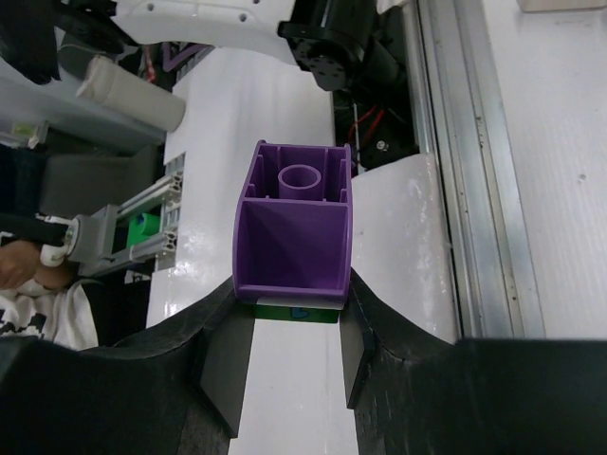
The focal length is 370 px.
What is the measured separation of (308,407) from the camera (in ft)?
1.352

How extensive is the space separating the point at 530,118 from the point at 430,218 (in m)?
0.122

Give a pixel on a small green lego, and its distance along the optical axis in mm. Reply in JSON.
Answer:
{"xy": [289, 312], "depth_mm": 120}

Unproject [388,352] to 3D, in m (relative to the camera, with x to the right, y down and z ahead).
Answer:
(0.013, 0.022, 0.065)

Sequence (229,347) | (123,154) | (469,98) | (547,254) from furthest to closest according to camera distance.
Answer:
(123,154) > (469,98) > (547,254) > (229,347)

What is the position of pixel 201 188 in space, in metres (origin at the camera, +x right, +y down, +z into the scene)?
(-0.201, -0.067, 0.678)

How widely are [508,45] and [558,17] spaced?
4.1 centimetres

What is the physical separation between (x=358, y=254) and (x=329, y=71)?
190 mm

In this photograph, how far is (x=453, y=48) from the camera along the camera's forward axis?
0.401 meters

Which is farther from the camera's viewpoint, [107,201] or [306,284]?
[107,201]

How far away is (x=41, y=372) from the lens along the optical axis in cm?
3.5

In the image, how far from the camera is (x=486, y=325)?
316 mm

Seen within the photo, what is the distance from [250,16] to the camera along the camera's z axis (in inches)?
13.28

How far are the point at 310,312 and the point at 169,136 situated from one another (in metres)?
0.812

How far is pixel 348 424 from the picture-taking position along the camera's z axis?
373 millimetres

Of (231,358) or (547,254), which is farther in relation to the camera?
(547,254)

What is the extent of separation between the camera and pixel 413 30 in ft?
1.411

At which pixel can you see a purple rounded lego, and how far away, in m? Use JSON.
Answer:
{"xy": [294, 227], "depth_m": 0.108}

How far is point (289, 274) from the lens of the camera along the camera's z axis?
0.381 feet
